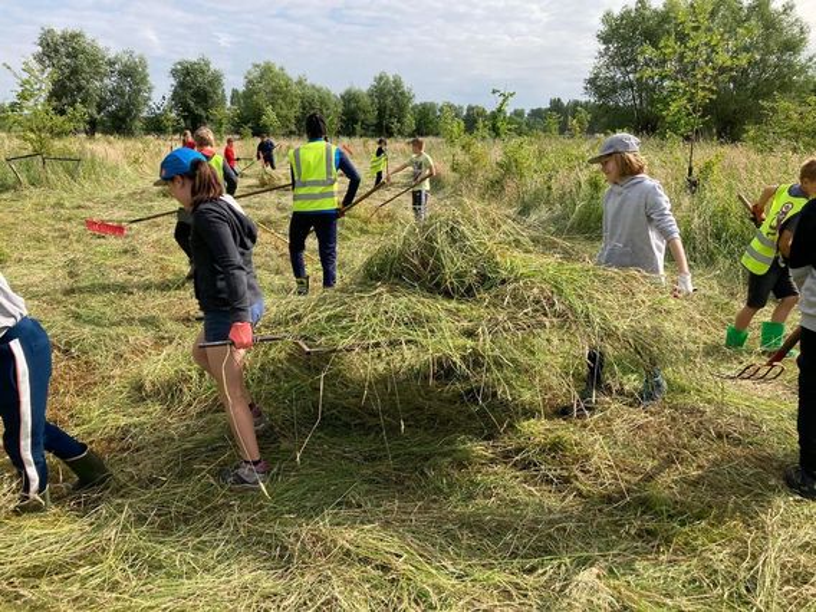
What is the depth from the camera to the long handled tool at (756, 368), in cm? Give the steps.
Edge pixels: (723, 378), (801, 328)
True size across the line of sight ~ 45.2 cm
Size in pixels = sqrt((801 - 723)**2 + (378 - 328)**2) = 93 px
Focal length ~ 560 px
Depth = focal length * true size / size in pixels = 560 * 45.2 / 93 = 272.2 cm
